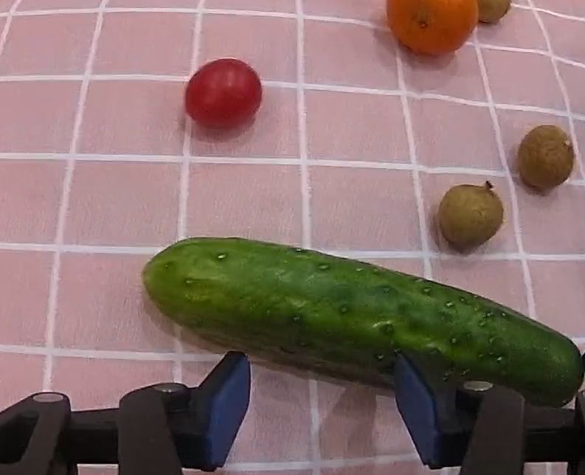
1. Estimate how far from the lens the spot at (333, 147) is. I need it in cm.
22.3
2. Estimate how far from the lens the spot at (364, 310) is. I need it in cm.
16.3
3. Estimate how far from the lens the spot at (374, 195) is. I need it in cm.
21.8
